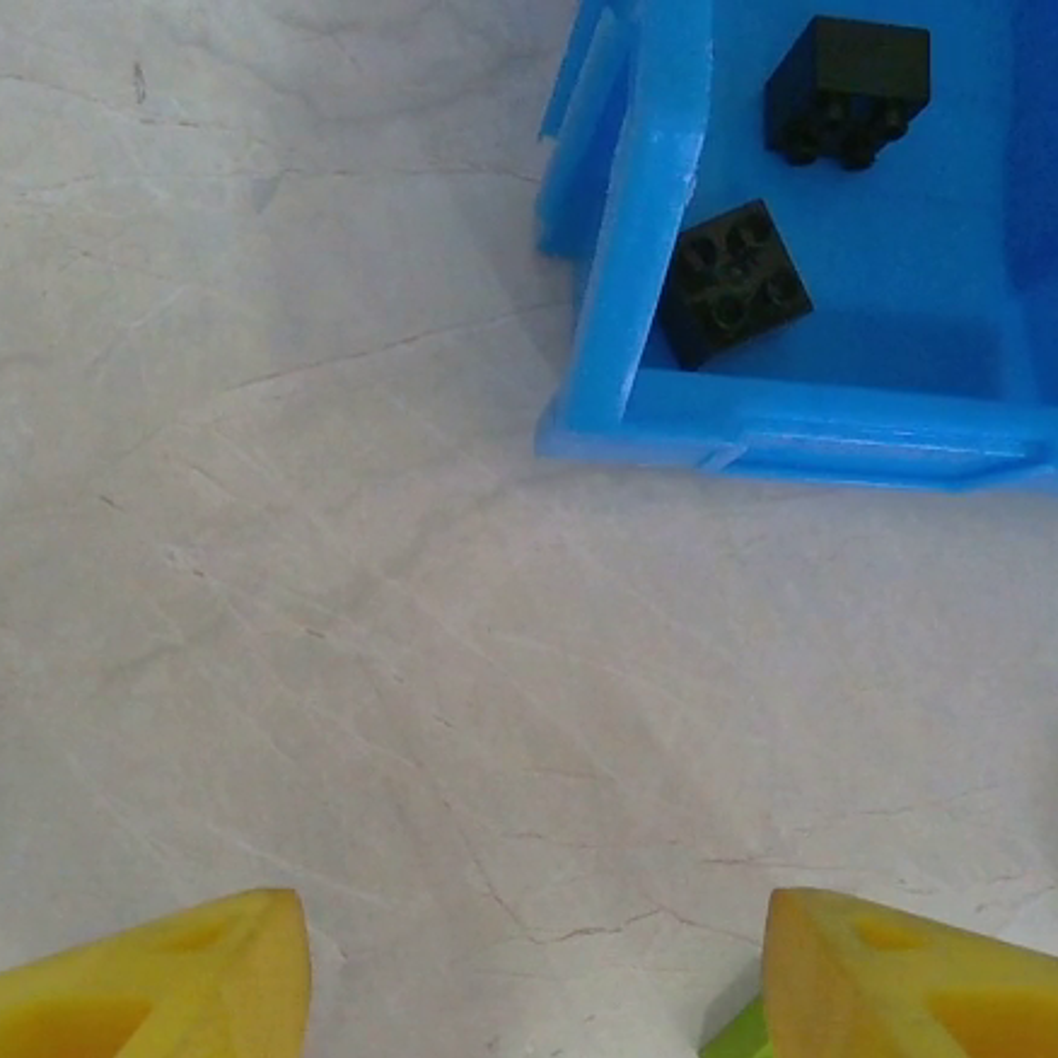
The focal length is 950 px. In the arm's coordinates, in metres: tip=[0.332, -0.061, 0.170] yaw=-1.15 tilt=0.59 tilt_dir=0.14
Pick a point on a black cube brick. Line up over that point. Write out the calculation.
Black cube brick: pixel (849, 85)
Where the gripper would land: (422, 789)
Offset right in the image ≈ 0.100 m
Offset up in the image ≈ 0.173 m
Image right, in the arm's axes = (cos(yaw), sin(yaw)) = (cos(-1.15), sin(-1.15)) = (0.408, -0.913)
Image up, in the arm's axes = (-sin(yaw), cos(yaw)) = (0.913, 0.408)
Move = offset right · image right + offset up · image up = 0.100 · (0.408, -0.913) + 0.173 · (0.913, 0.408) = (0.199, -0.021) m
Goal = tip + move = (0.332, -0.061) + (0.199, -0.021) = (0.531, -0.082) m
Length of the move = √(0.199² + (-0.021)²) = 0.200 m
Lined up before the move (within 0.02 m)? 0.200 ≥ 0.02, so no
